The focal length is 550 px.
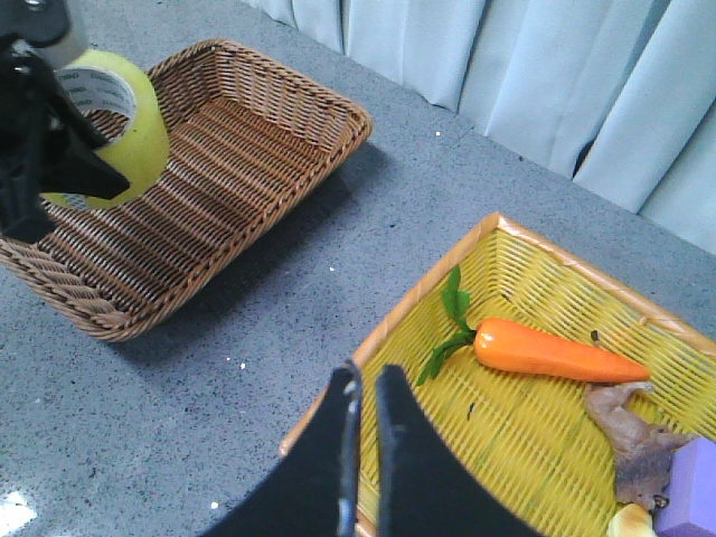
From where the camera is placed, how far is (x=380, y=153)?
62.6cm

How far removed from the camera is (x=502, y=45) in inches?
23.18

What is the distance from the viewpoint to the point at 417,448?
0.080 metres

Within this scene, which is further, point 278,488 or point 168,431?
point 168,431

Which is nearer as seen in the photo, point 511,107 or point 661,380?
point 661,380

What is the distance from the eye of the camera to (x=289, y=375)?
1.500 ft

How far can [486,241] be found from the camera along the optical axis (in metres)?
0.484

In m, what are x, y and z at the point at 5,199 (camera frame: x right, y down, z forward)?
(-0.180, -0.029, 0.278)

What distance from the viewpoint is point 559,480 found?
0.413 metres

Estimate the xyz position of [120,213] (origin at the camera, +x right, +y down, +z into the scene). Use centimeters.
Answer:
(-23.2, -4.2, 52.9)

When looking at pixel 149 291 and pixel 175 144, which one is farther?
pixel 175 144

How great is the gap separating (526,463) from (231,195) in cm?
36.3

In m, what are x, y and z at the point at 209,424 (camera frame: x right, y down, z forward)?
(-0.119, 0.130, 0.428)

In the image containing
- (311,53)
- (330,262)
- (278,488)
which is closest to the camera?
(278,488)

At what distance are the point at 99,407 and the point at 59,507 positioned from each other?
0.240 feet

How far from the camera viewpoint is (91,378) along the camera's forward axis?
44.4 cm

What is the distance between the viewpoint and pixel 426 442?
0.081 m

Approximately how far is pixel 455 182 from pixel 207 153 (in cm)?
27.1

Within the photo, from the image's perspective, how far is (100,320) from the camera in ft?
1.325

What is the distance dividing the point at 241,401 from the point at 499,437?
206 mm

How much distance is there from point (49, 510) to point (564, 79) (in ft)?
1.823

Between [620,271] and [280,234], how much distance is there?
0.339 metres

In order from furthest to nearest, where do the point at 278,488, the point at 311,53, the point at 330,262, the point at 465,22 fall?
the point at 311,53 > the point at 465,22 > the point at 330,262 > the point at 278,488
